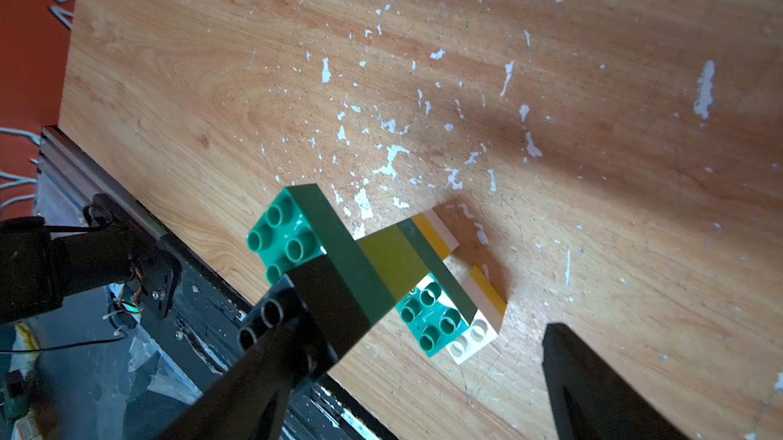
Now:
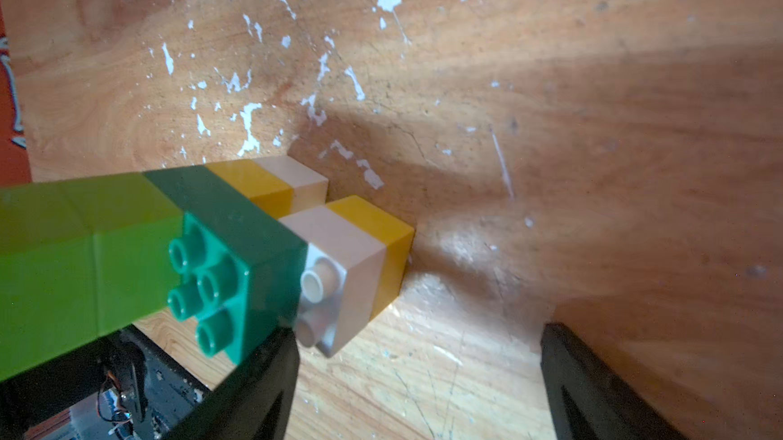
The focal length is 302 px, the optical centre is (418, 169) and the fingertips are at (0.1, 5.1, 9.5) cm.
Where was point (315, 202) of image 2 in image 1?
[451, 248]
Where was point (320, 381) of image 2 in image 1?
[387, 338]
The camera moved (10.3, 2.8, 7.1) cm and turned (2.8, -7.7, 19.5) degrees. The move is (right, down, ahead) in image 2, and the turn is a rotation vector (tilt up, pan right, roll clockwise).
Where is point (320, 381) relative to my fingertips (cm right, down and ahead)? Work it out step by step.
Same point in image 1: (387, 338)
Lens distortion: small
Corrected for the turn = (387, 338) rotated by (-2.8, 7.7, -19.5) degrees = (490, 353)
Parallax in x = 490 - 320 = 170 px
Pixels from centre = 490 - 418 = 72 px
Depth = (focal length * move right - pixels from centre * move ahead) / parallax = (302 * 10.3 - 72 * 7.1) / 170 = (3110.6 - 511.2) / 170 = 2599.4 / 170 = 15.3 cm
Right of the camera ~ -5.0 cm
Down from the camera ~ 10.1 cm
Offset = (right, down, depth) - fingertips = (-5.0, 10.1, 15.3) - (0.1, 5.1, 9.5) = (-5.1, 5.0, 5.8) cm
Would the fingertips close on that exact spot? no
